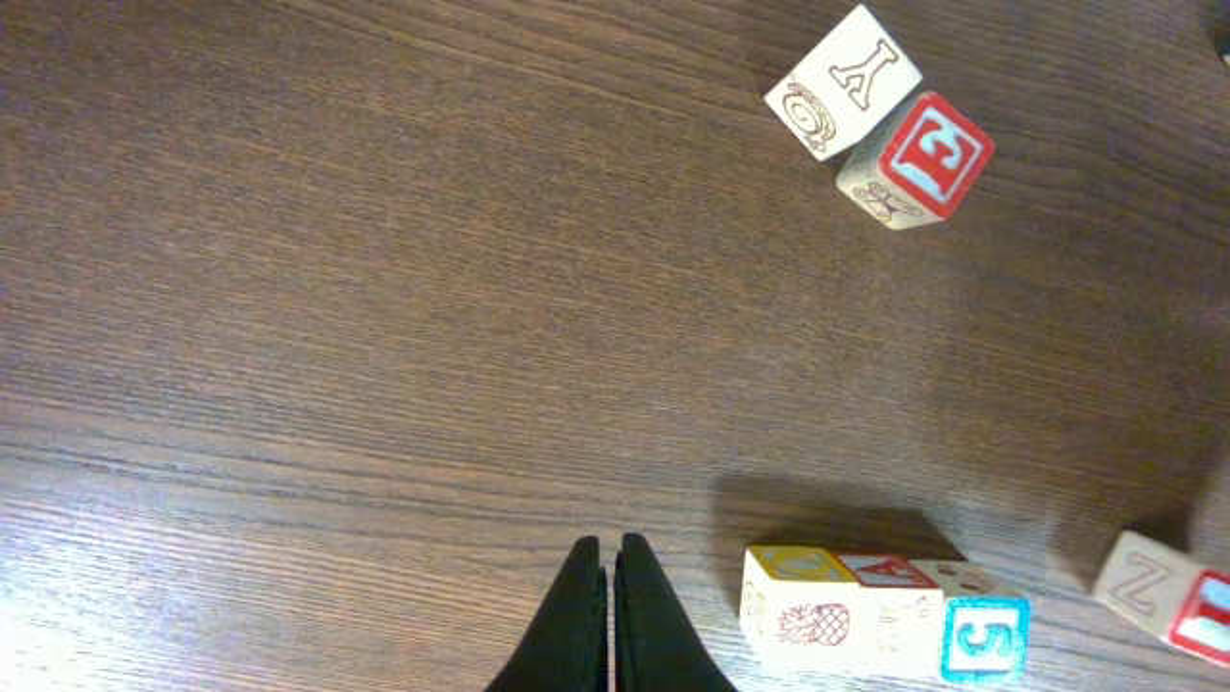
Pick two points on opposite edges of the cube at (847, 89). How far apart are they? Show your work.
Actual size: about 3.0 cm
Edges: (810, 52), (878, 120)
Size in the image = sqrt((878 - 810)^2 + (120 - 52)^2) = 96 px
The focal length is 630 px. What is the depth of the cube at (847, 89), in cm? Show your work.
Depth = focal length * actual size / size in the image = 630 * 3.0 / 96 = 19.7 cm
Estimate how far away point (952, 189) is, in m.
0.196
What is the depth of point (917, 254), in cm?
22.8
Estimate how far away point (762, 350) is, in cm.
22.5
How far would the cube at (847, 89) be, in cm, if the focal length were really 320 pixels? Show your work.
Depth = focal length * actual size / size in the image = 320 * 3.0 / 96 = 10.0 cm
